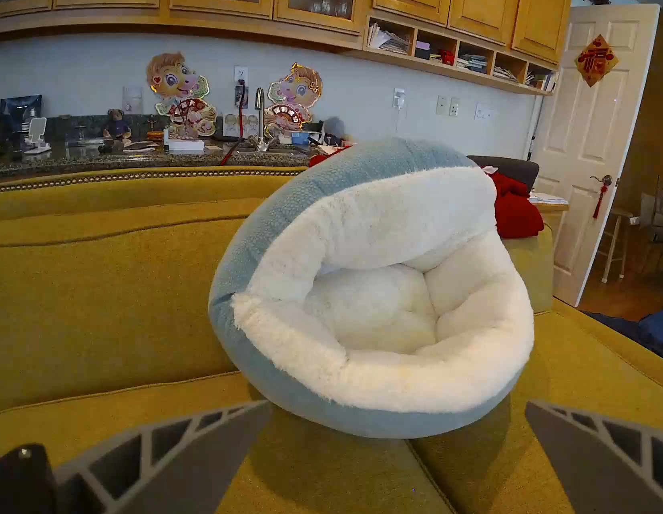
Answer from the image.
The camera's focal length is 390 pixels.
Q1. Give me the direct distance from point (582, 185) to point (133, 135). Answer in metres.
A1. 2.64 m.

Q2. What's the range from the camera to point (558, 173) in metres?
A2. 2.54 m.

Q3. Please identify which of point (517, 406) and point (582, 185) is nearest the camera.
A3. Point (517, 406).

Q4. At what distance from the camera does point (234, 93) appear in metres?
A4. 1.97 m.

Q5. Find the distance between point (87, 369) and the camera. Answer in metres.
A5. 0.58 m.

